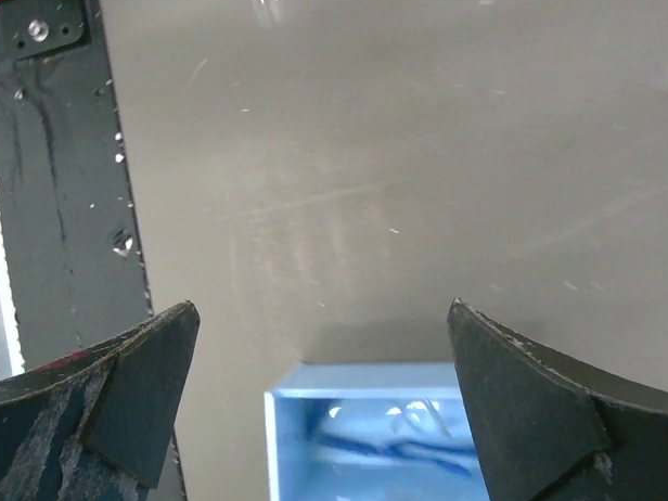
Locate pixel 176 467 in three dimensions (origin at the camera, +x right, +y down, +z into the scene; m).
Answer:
(-0.120, 0.166, 0.318)

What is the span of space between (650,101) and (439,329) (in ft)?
0.66

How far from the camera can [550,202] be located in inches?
11.15

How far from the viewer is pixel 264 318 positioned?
1.022 ft

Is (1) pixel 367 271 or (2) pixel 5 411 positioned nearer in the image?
(2) pixel 5 411

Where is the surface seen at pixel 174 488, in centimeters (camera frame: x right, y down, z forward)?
(-12.2, 18.1, 31.7)

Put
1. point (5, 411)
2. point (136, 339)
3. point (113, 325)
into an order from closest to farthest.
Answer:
1. point (5, 411)
2. point (136, 339)
3. point (113, 325)

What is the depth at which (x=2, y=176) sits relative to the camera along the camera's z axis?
1.121 ft

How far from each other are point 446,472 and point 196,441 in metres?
0.18

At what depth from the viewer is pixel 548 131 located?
28.5 centimetres

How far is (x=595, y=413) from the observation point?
6.8 centimetres

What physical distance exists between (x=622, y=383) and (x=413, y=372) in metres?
0.20

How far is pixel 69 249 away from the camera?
33.2cm

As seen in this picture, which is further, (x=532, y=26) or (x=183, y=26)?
(x=183, y=26)

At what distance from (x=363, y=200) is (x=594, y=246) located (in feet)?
0.51

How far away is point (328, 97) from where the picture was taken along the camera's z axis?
308mm

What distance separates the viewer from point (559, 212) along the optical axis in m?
0.28

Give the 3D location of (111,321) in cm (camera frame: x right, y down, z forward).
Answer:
(-17.3, 5.5, 32.7)

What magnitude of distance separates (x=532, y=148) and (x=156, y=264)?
11.21 inches

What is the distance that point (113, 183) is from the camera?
13.01 inches

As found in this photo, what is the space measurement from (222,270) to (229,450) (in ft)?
0.44

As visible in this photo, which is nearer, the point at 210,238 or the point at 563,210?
the point at 563,210

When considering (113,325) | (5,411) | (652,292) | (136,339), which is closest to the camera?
(5,411)
